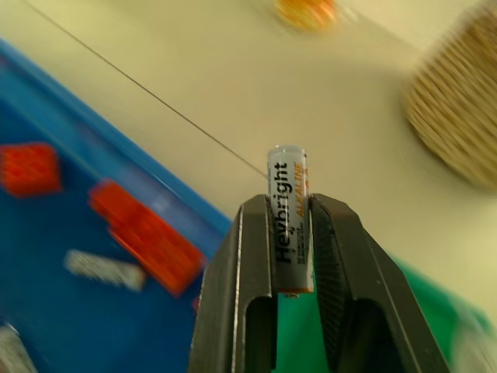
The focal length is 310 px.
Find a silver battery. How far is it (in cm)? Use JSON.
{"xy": [289, 225], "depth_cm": 9.0}
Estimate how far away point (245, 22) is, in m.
0.40
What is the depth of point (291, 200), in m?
0.09
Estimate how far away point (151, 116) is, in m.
0.28
